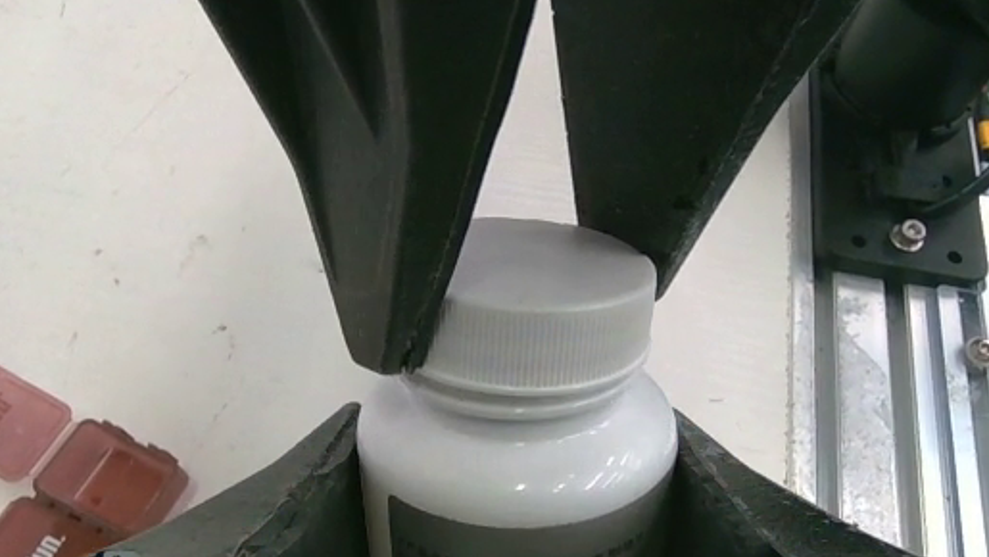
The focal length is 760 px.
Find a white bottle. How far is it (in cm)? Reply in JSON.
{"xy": [515, 460], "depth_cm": 10.1}
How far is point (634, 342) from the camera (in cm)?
10.3
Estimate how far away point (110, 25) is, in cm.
35.0
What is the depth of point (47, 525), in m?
0.225
